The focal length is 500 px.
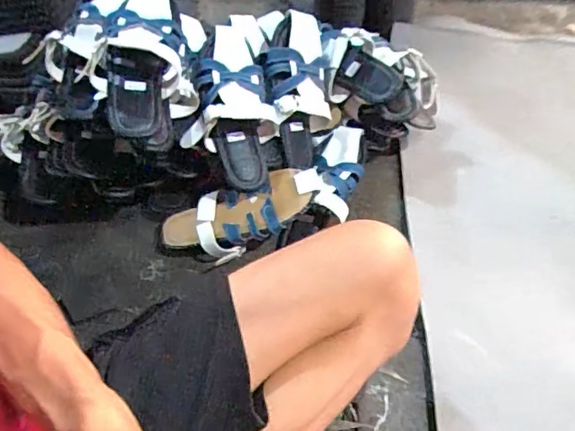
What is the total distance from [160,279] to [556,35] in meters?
0.883

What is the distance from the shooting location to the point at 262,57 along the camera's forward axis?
0.724 m

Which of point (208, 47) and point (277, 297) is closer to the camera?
point (277, 297)

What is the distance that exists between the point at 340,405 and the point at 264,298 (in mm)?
128

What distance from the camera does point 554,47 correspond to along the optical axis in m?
0.988

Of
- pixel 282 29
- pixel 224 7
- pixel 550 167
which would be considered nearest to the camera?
pixel 282 29

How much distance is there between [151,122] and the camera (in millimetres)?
567

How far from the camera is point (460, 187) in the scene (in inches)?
32.51

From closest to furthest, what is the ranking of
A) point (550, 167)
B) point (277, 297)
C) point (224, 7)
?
1. point (277, 297)
2. point (550, 167)
3. point (224, 7)

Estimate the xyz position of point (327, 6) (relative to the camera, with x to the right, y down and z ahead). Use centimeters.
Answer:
(8.3, -44.0, 106.5)

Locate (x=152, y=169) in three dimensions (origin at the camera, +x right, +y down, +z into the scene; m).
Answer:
(-0.198, -0.067, 0.717)

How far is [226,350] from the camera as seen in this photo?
46.4cm

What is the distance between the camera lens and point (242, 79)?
684 mm

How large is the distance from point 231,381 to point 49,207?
45.4 centimetres

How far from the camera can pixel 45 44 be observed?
2.065 ft

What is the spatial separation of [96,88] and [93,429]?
0.461 metres

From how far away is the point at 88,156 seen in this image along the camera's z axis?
0.688 metres

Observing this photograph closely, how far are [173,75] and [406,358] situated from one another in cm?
44.7

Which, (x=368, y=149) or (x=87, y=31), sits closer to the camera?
(x=87, y=31)

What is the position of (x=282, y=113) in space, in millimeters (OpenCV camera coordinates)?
(-8, -140, 686)

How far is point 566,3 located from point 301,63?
2.265 feet

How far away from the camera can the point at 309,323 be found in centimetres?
45.2

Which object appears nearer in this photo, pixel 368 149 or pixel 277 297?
pixel 277 297
